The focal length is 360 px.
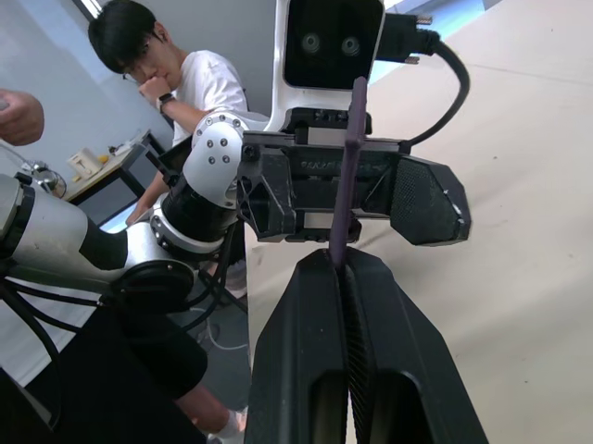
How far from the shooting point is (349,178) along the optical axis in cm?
9.0

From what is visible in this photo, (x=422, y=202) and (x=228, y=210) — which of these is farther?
(x=228, y=210)

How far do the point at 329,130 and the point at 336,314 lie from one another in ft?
0.367

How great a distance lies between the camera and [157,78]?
3.590 ft

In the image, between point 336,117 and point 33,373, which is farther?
point 33,373

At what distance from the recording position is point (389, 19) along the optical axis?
162mm

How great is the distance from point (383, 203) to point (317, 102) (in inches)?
2.22

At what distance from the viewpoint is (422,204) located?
0.411 ft

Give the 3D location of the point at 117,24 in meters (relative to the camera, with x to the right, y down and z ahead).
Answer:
(-0.505, -0.549, 1.009)

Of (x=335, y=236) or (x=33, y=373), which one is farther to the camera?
(x=33, y=373)

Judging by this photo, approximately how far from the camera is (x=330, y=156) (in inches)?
6.12

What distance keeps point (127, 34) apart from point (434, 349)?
1.214 metres

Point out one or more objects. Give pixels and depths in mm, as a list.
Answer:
- thin strap (344, 185): 90 mm

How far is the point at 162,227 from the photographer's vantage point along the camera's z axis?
0.962 ft

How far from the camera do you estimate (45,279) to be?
26.3 centimetres

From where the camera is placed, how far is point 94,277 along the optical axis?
0.278 m

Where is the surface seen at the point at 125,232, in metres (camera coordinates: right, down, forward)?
(-0.147, 0.011, 0.309)

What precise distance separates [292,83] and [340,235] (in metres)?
0.105
